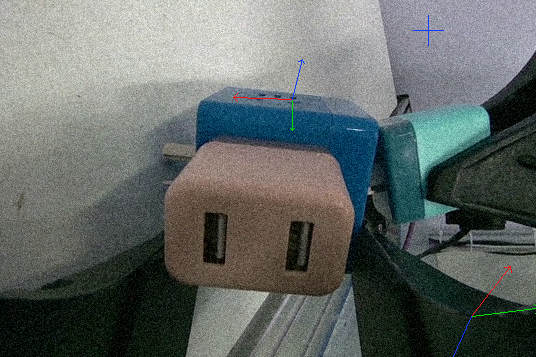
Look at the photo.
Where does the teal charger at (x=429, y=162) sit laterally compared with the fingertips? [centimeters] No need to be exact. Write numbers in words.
right: six centimetres

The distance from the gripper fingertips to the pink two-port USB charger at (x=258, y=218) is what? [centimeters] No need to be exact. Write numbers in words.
seven centimetres

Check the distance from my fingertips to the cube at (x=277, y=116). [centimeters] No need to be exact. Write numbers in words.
five centimetres

